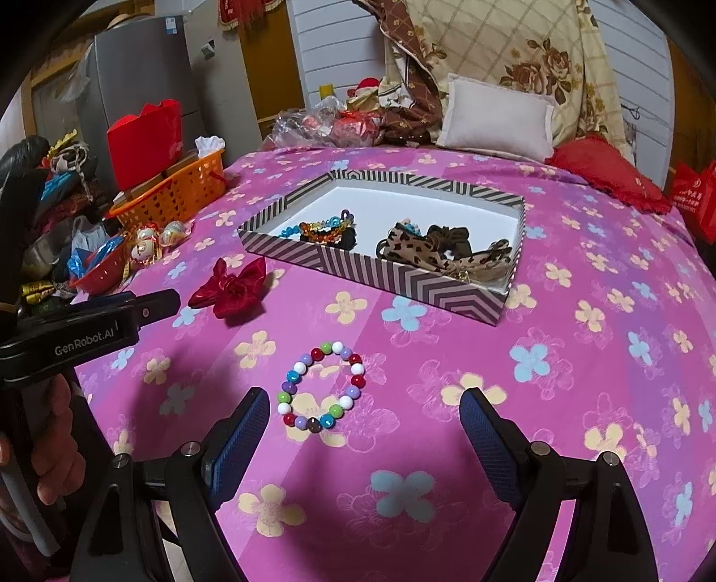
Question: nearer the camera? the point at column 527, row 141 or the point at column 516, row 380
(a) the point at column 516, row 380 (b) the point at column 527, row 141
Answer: a

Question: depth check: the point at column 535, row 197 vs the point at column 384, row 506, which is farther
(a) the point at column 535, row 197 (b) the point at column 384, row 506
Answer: a

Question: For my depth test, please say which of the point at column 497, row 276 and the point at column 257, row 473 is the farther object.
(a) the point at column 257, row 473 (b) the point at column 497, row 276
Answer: b

